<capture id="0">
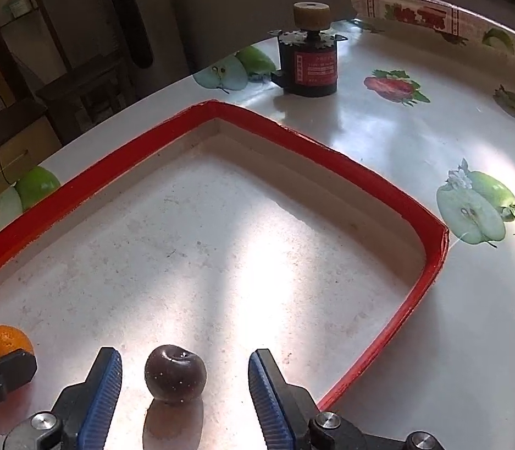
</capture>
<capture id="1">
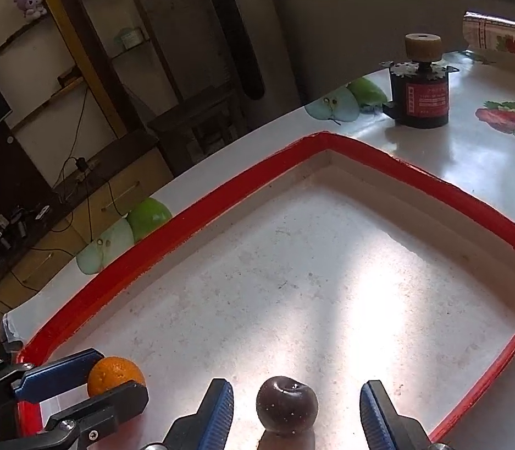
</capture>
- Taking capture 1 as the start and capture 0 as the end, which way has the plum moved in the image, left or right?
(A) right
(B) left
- B
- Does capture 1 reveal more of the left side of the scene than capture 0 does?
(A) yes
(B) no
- A
